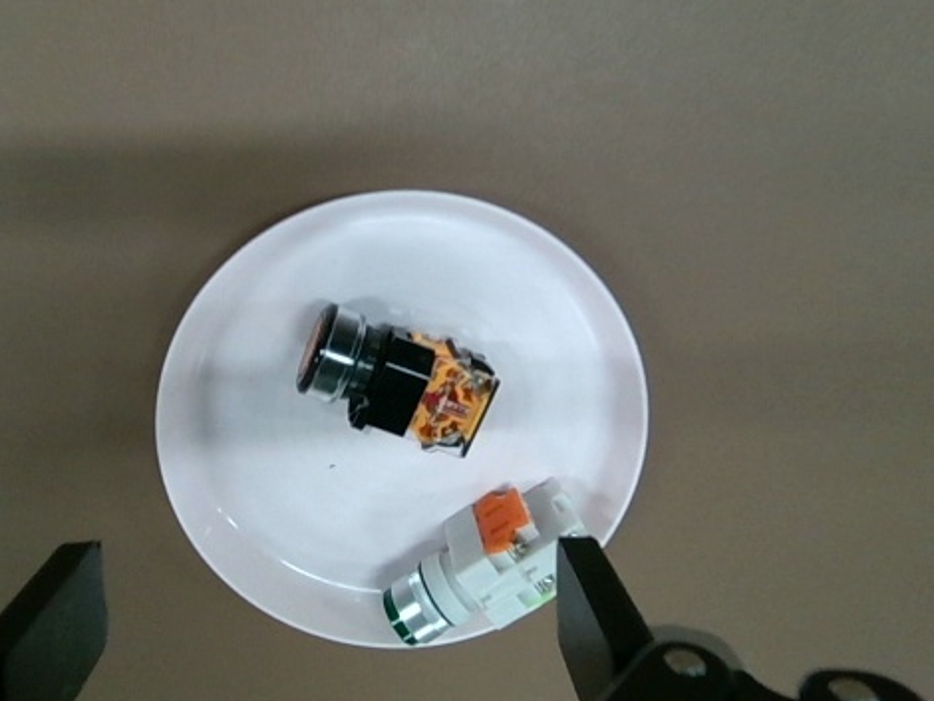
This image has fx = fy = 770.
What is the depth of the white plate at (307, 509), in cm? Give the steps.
Actual size ≈ 18.3 cm
Edge pixels: (179, 519), (609, 294)
Size in the image = √((609 − 179)² + (519 − 294)²) = 485 px
Depth = focal length × actual size ÷ size in the image = 770 × 18.3 ÷ 485 = 29.1 cm
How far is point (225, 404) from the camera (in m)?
0.30
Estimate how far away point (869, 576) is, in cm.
32.6
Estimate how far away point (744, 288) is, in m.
0.30
